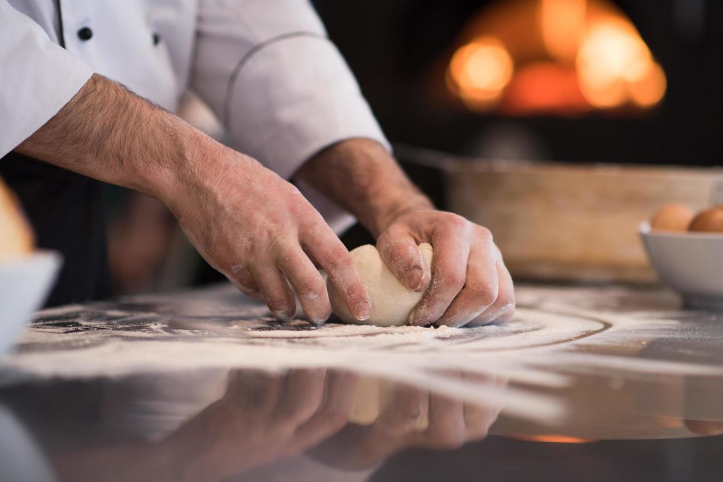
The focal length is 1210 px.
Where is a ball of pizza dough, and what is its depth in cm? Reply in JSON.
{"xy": [379, 290], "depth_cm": 109.3}
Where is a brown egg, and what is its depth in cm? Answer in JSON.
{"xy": [713, 221], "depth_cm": 124.2}
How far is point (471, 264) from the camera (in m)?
1.09
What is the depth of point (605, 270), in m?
1.55
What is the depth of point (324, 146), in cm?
135.1
